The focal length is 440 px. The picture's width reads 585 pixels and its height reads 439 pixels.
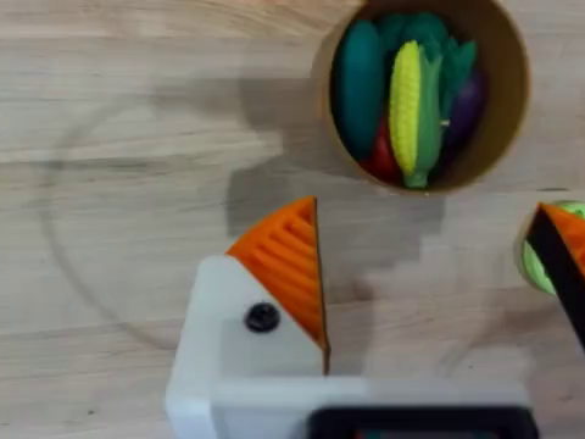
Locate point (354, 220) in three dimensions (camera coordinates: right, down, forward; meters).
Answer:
(0.054, 0.001, 0.389)

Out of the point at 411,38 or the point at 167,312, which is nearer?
the point at 411,38

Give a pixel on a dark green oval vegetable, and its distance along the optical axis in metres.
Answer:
(357,79), 0.306 metres

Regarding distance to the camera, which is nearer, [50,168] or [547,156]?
[50,168]

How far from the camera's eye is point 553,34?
39.9 cm

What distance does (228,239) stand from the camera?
1.252 ft

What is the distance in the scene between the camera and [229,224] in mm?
381

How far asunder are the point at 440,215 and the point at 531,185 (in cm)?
9.3

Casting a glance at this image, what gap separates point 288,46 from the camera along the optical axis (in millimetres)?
382

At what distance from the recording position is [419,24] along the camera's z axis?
0.315 metres

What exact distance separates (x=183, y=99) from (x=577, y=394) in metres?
0.452

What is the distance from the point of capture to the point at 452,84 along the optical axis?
309 millimetres

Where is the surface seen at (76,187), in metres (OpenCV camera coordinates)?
(-0.175, -0.026, 0.372)

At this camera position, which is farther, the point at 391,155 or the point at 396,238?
the point at 396,238

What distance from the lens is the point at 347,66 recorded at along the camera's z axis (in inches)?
11.99

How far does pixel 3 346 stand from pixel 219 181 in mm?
217

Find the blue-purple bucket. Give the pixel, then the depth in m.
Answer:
(505, 122), 0.311 m

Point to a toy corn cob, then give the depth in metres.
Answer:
[406,104], 0.284 metres

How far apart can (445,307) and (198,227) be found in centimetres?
23.2

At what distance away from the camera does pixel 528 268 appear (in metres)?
0.396
